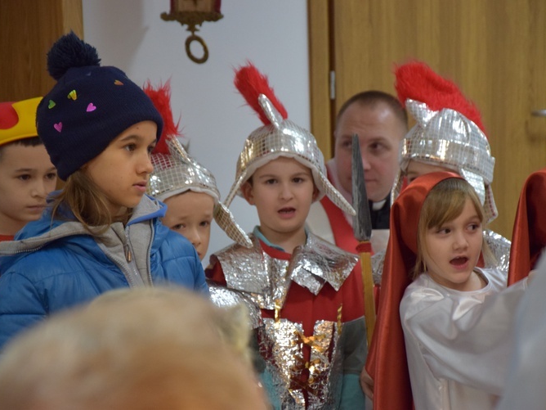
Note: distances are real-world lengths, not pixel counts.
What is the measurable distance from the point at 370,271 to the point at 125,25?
239 centimetres

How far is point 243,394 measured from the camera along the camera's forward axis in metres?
1.02

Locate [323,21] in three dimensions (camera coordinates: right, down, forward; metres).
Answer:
(0.22, -0.79, 7.39)

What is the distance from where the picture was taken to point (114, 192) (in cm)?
346

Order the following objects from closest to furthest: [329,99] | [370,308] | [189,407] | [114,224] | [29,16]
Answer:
[189,407] < [114,224] < [370,308] < [29,16] < [329,99]

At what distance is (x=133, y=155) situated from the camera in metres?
3.50

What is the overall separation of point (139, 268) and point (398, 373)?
3.03 ft

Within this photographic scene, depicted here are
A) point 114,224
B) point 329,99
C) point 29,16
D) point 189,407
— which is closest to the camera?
point 189,407

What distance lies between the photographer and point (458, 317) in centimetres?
342

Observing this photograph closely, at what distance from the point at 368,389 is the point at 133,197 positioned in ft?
3.75

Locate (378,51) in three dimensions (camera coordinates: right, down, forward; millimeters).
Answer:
(473, -692, 7661)

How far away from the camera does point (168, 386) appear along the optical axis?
95 cm

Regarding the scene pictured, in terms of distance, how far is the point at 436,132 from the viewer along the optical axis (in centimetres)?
502

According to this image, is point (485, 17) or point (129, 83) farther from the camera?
point (485, 17)

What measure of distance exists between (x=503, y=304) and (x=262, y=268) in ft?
7.59

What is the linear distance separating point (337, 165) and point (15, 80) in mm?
1199

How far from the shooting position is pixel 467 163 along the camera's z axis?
4.97m

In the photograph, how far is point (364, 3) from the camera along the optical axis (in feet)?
24.9

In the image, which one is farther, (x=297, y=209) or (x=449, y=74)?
(x=449, y=74)

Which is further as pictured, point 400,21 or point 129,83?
point 400,21

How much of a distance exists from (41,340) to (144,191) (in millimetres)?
2530

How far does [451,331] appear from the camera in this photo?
3.42 metres

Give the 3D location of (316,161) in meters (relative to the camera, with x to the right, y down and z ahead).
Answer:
(0.13, -0.12, 4.91)
